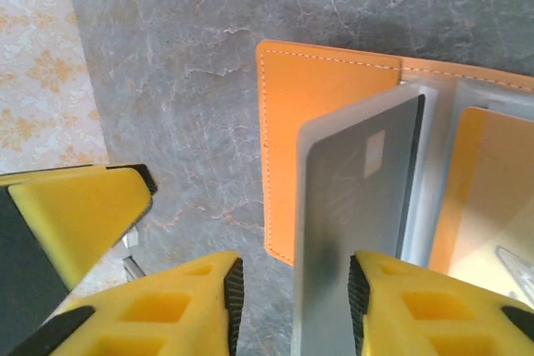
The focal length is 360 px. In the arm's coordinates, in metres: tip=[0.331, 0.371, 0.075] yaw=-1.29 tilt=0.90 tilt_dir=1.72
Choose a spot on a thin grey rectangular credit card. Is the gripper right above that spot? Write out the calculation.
Thin grey rectangular credit card: pixel (356, 207)
Where the gripper would land: (379, 220)
Gap right in the picture ~ 0.006 m (measured in the arm's xy plane; from this camera angle, the point appears left of the landing spot)
Gap up in the picture ~ 0.016 m
Picture right, in the arm's axes = (cos(yaw), sin(yaw)) = (cos(-1.29), sin(-1.29)) = (0.277, -0.961)
Picture up, in the arm's axes = (-sin(yaw), cos(yaw)) = (0.961, 0.277)
Move = gap right * picture right + gap up * picture up = 0.006 * (0.277, -0.961) + 0.016 * (0.961, 0.277) = (0.017, -0.001) m
Target = tip + move = (0.331, 0.371) + (0.017, -0.001) = (0.348, 0.370) m
Length of the move = sqrt(0.017**2 + (-0.001)**2) = 0.017 m
Lined up (within 0.02 m)? 0.017 < 0.02, so yes
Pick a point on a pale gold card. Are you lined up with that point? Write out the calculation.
Pale gold card: pixel (504, 190)
Where the gripper would land: (379, 220)
Gap right in the picture ~ 0.028 m
Gap up in the picture ~ 0.019 m
Picture right, in the arm's axes = (cos(yaw), sin(yaw)) = (cos(-1.29), sin(-1.29)) = (0.277, -0.961)
Picture up, in the arm's axes = (-sin(yaw), cos(yaw)) = (0.961, 0.277)
Move = gap right * picture right + gap up * picture up = 0.028 * (0.277, -0.961) + 0.019 * (0.961, 0.277) = (0.026, -0.022) m
Target = tip + move = (0.331, 0.371) + (0.026, -0.022) = (0.357, 0.349) m
Length of the move = sqrt(0.026**2 + (-0.022)**2) = 0.034 m
Lined up (within 0.02 m)? 0.034 >= 0.02, so no
